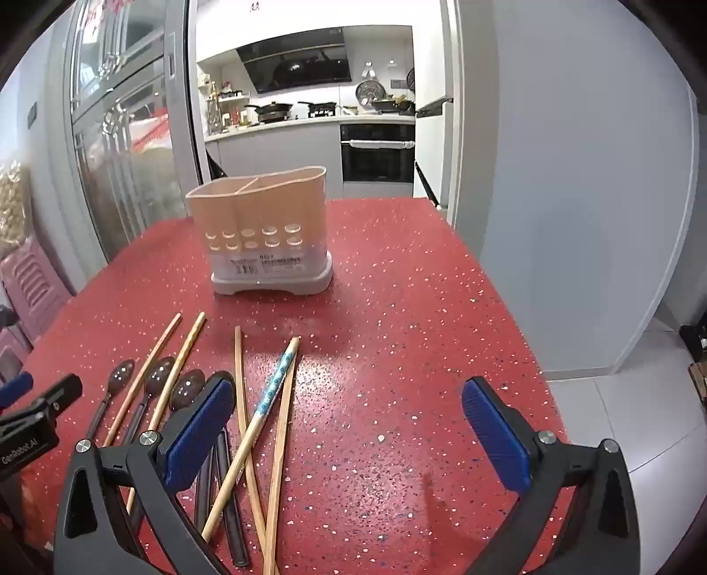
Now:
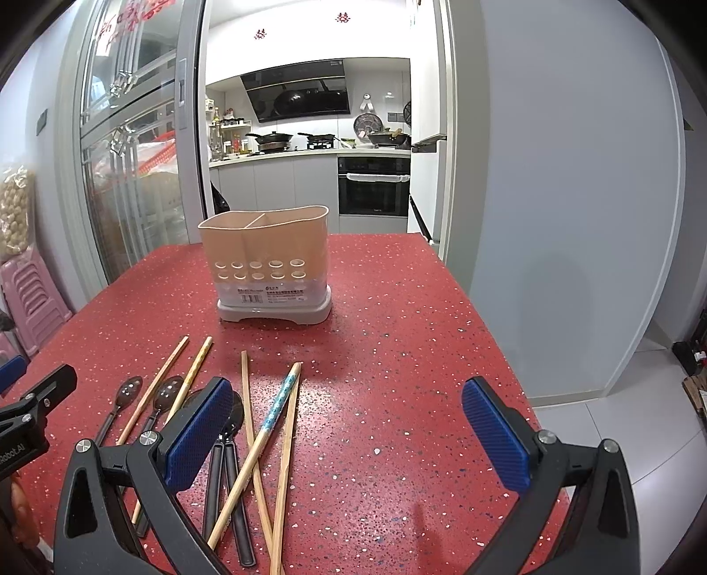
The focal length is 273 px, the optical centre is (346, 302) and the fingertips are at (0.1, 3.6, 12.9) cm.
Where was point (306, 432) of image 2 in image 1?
[304, 416]
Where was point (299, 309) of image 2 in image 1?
[297, 278]
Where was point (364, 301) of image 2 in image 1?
[368, 269]
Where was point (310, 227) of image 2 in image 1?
[306, 189]
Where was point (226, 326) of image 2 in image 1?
[220, 300]
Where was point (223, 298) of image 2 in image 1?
[217, 270]
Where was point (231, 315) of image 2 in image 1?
[226, 288]
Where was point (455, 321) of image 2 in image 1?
[466, 290]
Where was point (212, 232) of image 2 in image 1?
[202, 201]
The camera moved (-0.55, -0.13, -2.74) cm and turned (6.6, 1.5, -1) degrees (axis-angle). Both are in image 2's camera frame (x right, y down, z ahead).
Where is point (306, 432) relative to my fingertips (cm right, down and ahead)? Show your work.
In image 1: (304, 416)
Lens distortion: too large to triangulate
Depth by eye ≈ 20.8 cm
Right of the camera ≈ -3.3 cm
Down from the camera ≈ 10.9 cm
Offset = (right, down, depth) - fingertips = (-3.3, 10.9, 20.8) - (0.1, 3.6, 12.9) = (-3.4, 7.3, 7.9) cm
If I closed now, would that point be between the fingertips? no
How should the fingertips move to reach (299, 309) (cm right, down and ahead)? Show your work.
In image 1: (297, 278)
Lens distortion: small
With the camera's turn undone = (297, 278) rotated by (-6.6, -1.5, 1) degrees = (290, 309)
Shift in x = 290 - 299 = -9 px, too small to triangulate
Depth by eye ≈ 33.3 cm
Right of the camera = (x - centre x) * depth / focal length = (299 - 346) * 33.3 / 273 = -5.7 cm
Down from the camera = (y - centre y) * depth / focal length = (309 - 302) * 33.3 / 273 = 0.9 cm
Offset = (right, down, depth) - fingertips = (-5.7, 0.9, 33.3) - (0.1, 3.6, 12.9) = (-5.8, -2.7, 20.4) cm
If I closed now, would that point be between the fingertips? no
